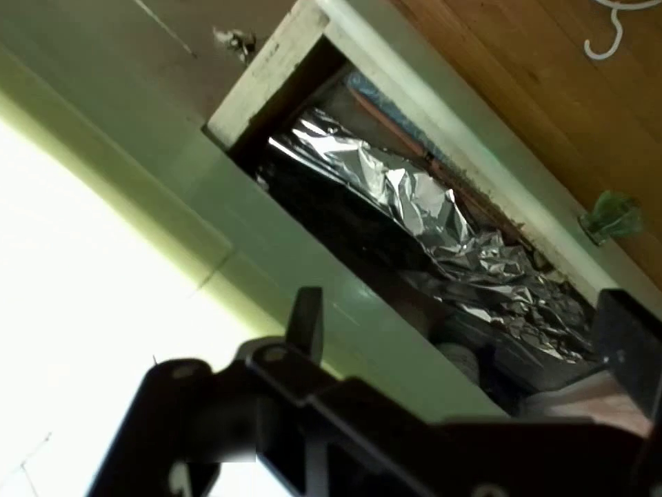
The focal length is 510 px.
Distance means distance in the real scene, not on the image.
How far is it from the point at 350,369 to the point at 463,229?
0.16m

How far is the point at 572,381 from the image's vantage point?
1.353 feet

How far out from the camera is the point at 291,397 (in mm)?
100

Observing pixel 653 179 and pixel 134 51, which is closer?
pixel 134 51

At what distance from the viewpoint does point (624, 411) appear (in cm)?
38.4

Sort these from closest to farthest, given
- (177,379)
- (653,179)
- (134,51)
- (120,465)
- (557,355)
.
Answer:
(120,465)
(177,379)
(134,51)
(557,355)
(653,179)

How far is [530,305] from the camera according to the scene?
0.38 m

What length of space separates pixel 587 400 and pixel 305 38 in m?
0.35

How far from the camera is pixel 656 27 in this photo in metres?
0.86

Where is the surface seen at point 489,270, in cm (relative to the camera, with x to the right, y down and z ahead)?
(11.7, 1.7, 36.7)

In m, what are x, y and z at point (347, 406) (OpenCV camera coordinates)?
(0.003, 0.028, 0.090)

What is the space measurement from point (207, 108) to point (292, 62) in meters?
0.07

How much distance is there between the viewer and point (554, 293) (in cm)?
36.6

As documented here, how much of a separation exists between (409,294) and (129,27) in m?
0.27

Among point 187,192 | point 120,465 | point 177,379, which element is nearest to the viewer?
point 120,465

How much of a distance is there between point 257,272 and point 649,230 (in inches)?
41.25

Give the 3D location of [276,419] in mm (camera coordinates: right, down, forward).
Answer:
(-12, 39, 115)

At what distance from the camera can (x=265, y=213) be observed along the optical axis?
27.4 centimetres

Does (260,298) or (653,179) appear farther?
(653,179)

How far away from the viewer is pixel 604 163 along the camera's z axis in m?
0.98

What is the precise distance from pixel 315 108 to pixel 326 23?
0.291ft

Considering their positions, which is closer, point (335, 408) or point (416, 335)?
point (335, 408)

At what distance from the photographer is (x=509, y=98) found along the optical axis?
3.177ft
